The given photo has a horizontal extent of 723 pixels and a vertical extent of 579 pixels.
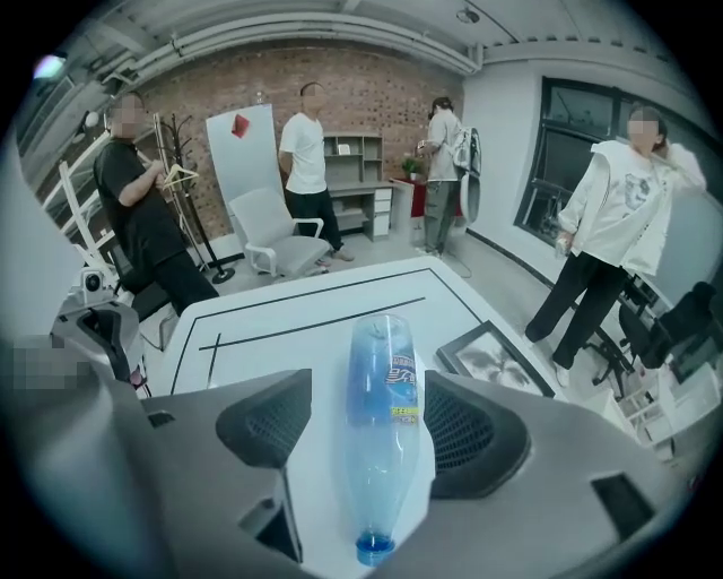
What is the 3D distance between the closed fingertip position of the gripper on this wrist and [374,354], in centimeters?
4.4

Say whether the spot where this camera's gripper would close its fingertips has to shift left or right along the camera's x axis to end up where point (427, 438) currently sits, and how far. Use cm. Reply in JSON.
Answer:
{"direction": "right", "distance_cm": 7.3}

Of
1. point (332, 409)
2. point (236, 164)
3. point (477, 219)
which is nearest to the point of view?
point (332, 409)

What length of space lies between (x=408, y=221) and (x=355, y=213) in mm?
705

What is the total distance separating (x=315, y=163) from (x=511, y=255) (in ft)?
8.511

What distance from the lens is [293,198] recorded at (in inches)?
48.91

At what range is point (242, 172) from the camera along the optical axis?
1044 mm

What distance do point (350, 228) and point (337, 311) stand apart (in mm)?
2204

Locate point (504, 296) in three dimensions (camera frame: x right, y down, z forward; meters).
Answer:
(1.400, 0.078, 1.420)

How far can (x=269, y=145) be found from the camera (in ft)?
3.306

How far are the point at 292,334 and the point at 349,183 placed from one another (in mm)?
2069

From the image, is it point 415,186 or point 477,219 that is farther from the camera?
point 477,219

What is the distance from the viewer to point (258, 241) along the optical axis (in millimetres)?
1162

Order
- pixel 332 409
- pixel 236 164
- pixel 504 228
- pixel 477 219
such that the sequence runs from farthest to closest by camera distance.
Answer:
pixel 477 219, pixel 504 228, pixel 236 164, pixel 332 409

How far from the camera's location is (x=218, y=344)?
21.5 cm

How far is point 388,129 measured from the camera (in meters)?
1.655

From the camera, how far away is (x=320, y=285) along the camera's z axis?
1.036 feet

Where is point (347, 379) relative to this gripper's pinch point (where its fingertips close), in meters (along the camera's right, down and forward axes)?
(-0.012, 0.054, 0.083)

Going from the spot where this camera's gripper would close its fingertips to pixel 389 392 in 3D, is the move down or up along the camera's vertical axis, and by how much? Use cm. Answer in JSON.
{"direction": "down", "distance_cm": 2.9}

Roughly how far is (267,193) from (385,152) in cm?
160.6

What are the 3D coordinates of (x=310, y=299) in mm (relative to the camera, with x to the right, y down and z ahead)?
(-92, 18, 290)

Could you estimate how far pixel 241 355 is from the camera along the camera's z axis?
205 millimetres

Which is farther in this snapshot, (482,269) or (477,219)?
(477,219)

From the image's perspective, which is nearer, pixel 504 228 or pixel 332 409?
pixel 332 409

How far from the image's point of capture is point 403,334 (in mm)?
165

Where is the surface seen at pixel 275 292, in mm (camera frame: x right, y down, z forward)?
(-166, 6, 304)

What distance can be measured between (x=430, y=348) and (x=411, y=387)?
0.333 feet
